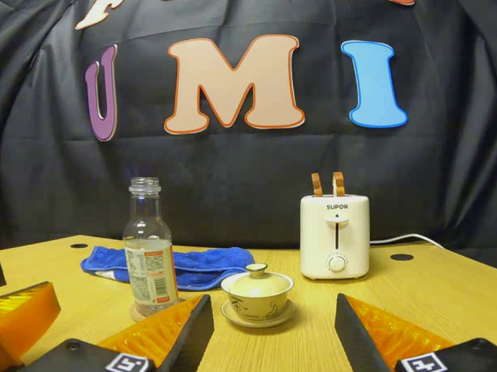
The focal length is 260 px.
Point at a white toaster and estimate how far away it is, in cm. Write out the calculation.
Position in the image: (335, 215)
Opposite edges: (300, 237), (369, 237)
Apparent span = 369 − 300 = 69 px
True span ≈ 12.8 cm
Distance from the camera = focal length × true span ÷ apparent span = 260 × 12.8 ÷ 69 = 48.2 cm
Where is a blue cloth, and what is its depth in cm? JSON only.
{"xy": [201, 267], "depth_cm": 45.4}
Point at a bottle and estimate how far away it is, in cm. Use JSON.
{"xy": [146, 232], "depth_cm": 29.2}
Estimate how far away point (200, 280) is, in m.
0.430
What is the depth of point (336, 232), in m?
0.449
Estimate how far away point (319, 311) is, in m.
0.338
